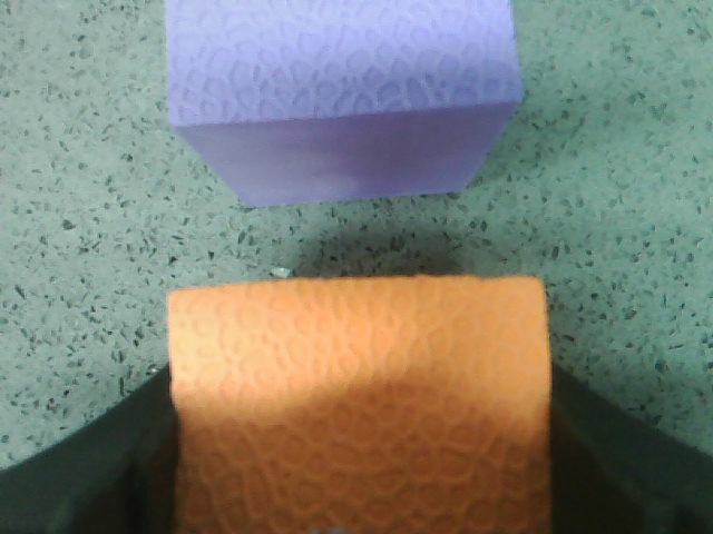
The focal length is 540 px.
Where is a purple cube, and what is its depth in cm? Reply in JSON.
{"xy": [310, 100], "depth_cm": 9.3}
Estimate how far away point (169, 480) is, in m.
0.080
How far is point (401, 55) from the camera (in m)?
0.094
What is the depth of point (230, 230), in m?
0.149
